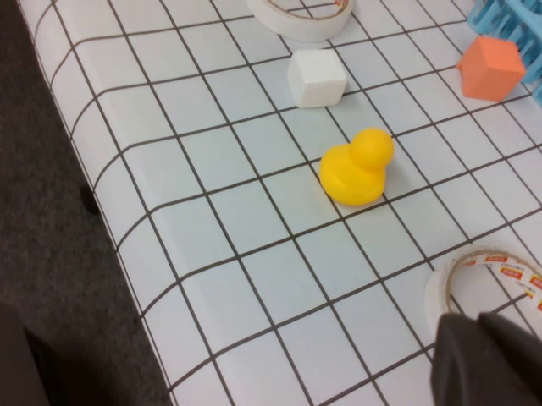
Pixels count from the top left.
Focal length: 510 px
- width of the yellow duck in scene (mm): 45
